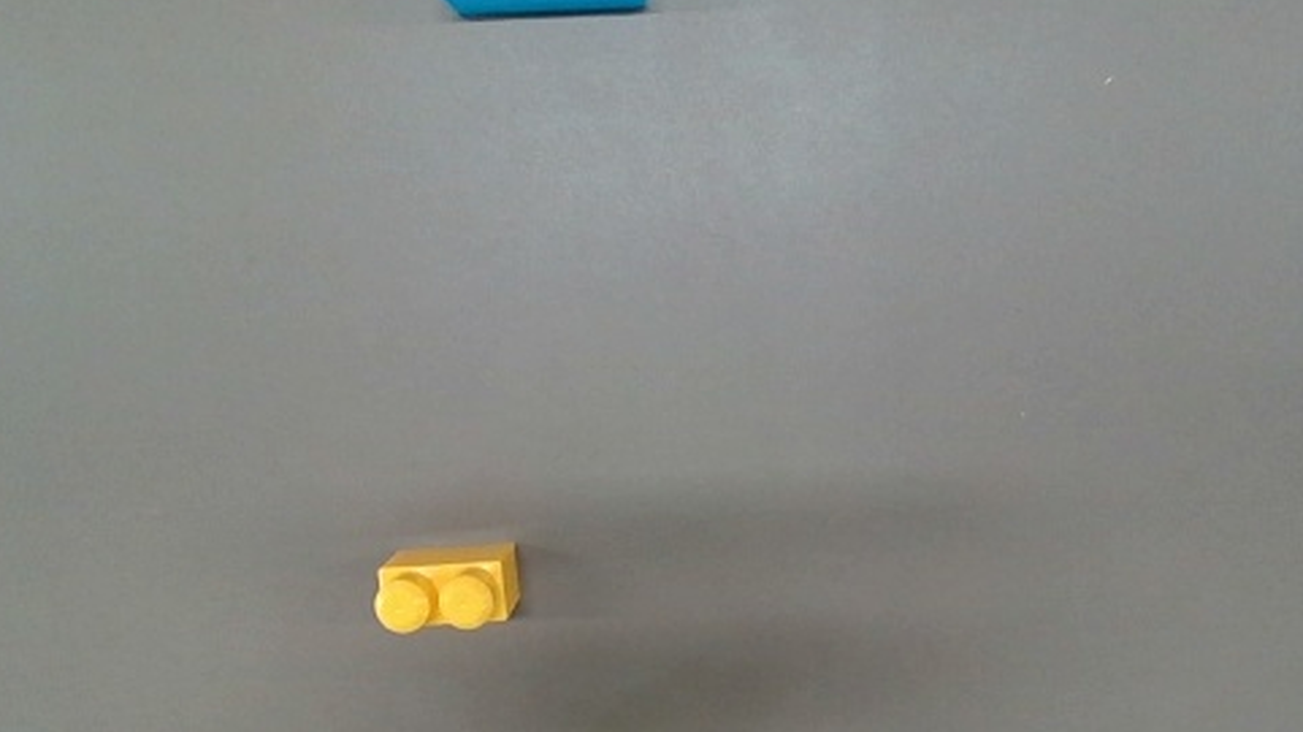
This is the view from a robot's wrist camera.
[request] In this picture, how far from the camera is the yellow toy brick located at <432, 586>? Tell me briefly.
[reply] Depth: 51.9 centimetres.
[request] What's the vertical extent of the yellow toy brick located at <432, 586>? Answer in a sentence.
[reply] I'd say 5.1 centimetres.
